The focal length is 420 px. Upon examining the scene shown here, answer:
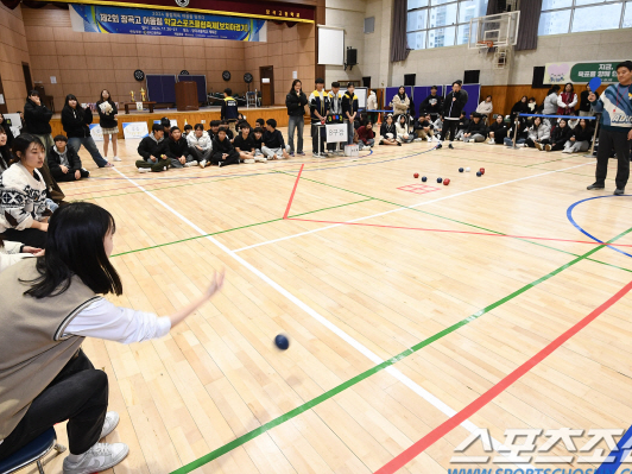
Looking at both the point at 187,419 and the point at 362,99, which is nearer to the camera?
the point at 187,419

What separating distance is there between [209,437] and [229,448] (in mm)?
136

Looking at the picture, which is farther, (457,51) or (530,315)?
(457,51)

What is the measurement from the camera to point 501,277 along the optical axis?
3860 mm

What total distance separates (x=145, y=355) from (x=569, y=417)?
2.49 metres

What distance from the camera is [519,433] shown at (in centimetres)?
216

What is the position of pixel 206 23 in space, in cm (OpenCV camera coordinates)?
(-382, -735, 1437)

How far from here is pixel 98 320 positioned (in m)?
1.37

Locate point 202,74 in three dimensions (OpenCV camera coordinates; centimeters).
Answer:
(-567, -806, 2063)

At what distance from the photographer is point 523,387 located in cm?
248

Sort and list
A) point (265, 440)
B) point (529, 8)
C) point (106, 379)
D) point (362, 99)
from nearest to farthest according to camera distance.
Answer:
point (106, 379), point (265, 440), point (529, 8), point (362, 99)

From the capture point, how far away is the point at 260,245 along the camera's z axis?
181 inches

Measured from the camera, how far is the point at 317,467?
6.36 ft

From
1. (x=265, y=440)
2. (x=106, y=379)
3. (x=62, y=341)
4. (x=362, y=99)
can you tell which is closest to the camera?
(x=62, y=341)

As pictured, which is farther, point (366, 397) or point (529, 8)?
point (529, 8)

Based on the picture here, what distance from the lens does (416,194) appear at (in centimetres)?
678

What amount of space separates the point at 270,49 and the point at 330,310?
62.8ft

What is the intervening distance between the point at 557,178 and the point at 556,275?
16.0 ft

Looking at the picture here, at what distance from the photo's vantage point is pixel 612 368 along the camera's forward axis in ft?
8.72

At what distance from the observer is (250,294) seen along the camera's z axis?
3529 mm

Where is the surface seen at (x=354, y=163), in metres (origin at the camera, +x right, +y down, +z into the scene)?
(0.84, -1.65, 9.60)

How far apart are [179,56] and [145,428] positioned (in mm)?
20899

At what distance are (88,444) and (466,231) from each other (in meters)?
4.40
